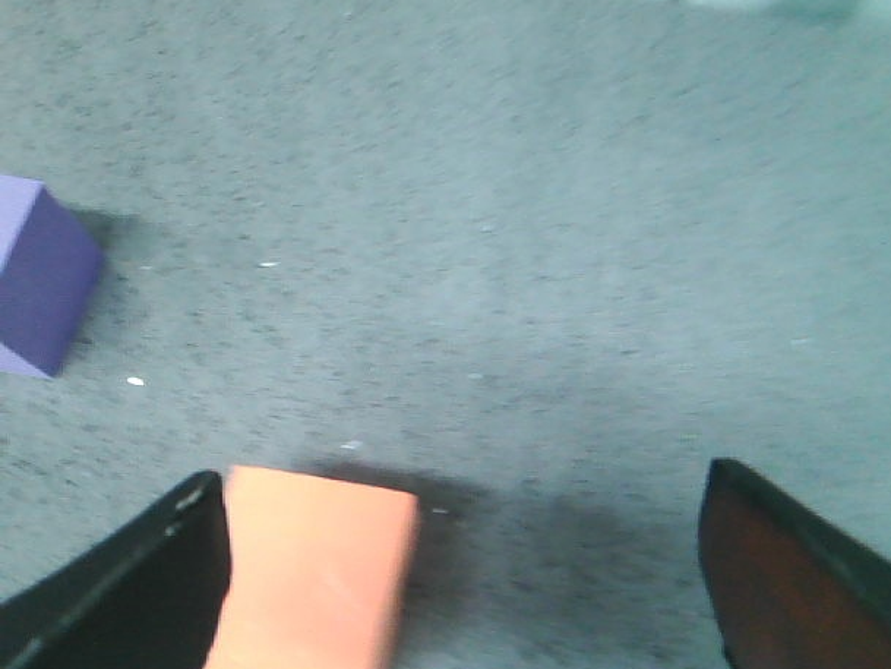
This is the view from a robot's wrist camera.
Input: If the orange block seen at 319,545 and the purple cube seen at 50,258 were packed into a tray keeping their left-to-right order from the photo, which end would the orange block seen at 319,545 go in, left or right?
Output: Right.
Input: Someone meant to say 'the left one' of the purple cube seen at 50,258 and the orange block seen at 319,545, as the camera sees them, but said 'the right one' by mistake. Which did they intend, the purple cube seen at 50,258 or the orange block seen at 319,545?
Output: The purple cube.
